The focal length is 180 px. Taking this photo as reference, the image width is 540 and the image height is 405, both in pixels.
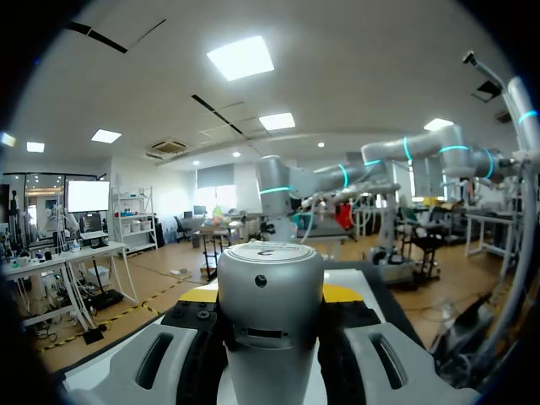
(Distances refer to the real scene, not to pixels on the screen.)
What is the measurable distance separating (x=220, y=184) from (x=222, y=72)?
4.04 meters

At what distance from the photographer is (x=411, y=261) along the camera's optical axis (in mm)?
1578

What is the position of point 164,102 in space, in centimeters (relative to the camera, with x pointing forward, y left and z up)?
(188.2, 157.4, 153.2)

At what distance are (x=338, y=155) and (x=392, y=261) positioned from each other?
3.98 m

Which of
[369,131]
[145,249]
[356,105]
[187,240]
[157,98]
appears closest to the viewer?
[157,98]

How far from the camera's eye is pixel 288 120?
3.09 m

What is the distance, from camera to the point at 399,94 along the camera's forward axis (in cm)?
183.1

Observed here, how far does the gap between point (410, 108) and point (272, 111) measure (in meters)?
2.55

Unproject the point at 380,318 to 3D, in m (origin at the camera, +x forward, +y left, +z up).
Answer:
(0.332, -0.273, -0.281)

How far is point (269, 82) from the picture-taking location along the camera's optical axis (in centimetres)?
190.6

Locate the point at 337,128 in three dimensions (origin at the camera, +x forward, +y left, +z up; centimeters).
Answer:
(351.2, -141.4, 177.8)

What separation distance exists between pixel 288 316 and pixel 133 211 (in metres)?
5.34

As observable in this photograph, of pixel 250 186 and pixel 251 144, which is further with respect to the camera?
pixel 250 186

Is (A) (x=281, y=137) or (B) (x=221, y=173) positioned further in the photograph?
(B) (x=221, y=173)

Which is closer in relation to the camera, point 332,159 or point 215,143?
point 215,143

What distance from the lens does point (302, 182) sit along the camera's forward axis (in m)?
0.58

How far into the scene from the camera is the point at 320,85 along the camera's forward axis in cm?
198.2

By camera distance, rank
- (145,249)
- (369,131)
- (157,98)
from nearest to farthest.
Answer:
1. (157,98)
2. (369,131)
3. (145,249)

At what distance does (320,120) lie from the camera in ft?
10.28

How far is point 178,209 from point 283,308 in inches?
247.01

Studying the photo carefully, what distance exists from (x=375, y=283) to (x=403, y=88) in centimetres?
275.6

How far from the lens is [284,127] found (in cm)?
349.3

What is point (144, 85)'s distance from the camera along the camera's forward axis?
53.70 inches
